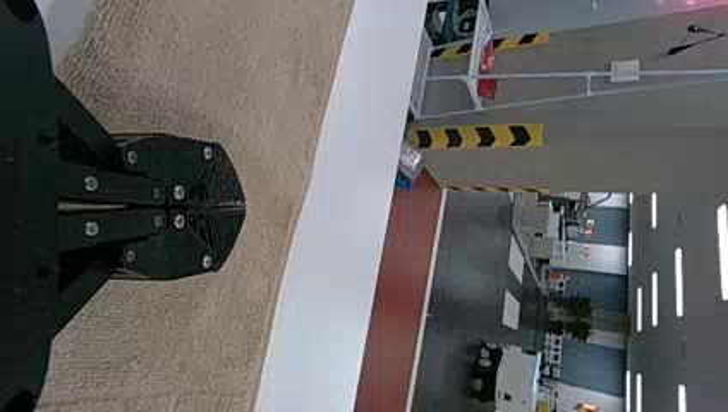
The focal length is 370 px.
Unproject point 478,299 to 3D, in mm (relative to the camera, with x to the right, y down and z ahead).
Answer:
(1323, 1161, 4538)

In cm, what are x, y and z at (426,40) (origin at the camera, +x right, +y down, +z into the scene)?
(37.2, -107.3, 242.7)

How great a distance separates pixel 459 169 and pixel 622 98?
104.0 centimetres

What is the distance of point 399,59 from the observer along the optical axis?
1.481 ft

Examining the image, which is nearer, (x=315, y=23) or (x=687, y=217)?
(x=315, y=23)

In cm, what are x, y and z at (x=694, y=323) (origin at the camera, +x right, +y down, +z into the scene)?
(525.1, 192.8, 597.8)

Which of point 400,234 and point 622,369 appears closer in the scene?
point 400,234

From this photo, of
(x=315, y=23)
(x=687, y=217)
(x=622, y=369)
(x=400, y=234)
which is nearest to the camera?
(x=315, y=23)

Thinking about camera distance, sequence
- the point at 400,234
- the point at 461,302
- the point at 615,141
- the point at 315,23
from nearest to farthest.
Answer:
1. the point at 315,23
2. the point at 615,141
3. the point at 400,234
4. the point at 461,302

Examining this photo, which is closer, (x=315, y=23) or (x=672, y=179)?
(x=315, y=23)

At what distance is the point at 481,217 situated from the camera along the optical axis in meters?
4.428

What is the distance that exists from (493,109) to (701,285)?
6.095m

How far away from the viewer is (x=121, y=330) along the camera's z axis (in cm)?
17.8

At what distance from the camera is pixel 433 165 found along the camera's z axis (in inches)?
104.64

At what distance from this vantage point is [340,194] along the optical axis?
358mm

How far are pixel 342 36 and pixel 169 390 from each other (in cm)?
29.8

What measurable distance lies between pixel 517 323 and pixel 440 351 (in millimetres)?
5199

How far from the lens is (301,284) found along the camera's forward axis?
0.312 meters

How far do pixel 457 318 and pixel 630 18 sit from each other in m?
2.826

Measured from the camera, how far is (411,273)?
8.601 ft

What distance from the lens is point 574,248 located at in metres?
12.758

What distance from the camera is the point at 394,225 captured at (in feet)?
7.655

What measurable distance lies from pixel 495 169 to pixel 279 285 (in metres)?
2.423
